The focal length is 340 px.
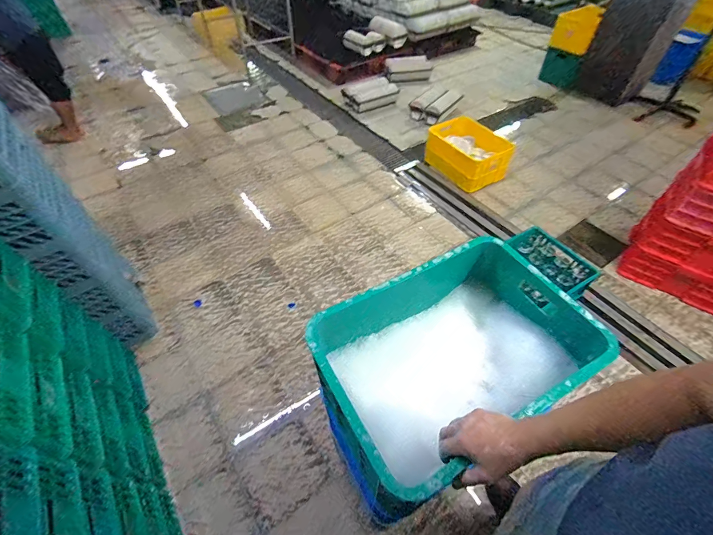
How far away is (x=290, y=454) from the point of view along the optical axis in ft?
4.428

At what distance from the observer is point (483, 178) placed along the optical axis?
2.429 m

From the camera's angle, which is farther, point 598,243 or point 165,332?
point 598,243

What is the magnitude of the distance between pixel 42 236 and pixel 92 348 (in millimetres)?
431

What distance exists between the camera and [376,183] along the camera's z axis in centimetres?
250.1

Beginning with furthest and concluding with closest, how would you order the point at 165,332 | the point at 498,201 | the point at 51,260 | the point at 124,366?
the point at 498,201
the point at 165,332
the point at 124,366
the point at 51,260

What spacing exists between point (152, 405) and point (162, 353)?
255mm

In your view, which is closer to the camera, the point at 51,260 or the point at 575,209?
the point at 51,260

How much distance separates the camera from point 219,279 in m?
1.930

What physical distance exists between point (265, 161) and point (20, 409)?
2215mm

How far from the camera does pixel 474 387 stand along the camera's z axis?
0.806 meters

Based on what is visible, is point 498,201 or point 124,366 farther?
point 498,201

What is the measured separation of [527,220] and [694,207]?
81.5cm

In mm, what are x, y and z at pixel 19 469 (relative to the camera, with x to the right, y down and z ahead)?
(-683, 410, 694)

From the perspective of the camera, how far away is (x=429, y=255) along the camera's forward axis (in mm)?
2054

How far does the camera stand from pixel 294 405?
1.466m

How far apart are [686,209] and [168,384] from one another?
257.7cm

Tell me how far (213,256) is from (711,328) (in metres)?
2.792

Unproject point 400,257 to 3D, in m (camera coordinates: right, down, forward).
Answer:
(0.263, -0.062, 2.029)

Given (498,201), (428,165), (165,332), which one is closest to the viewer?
(165,332)

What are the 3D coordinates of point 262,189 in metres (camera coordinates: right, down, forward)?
(-0.676, -0.564, 2.458)

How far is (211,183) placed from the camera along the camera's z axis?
2.580 m

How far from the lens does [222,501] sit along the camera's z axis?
1.229 meters
